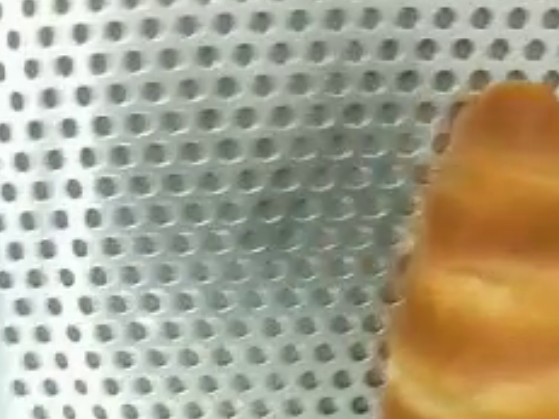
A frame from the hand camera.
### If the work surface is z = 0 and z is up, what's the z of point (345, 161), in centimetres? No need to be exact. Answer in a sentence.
It's 0 cm up.

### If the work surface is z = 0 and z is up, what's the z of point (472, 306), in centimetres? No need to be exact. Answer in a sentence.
Its height is 4 cm.

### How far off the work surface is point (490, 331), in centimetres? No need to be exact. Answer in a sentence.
Its height is 4 cm.

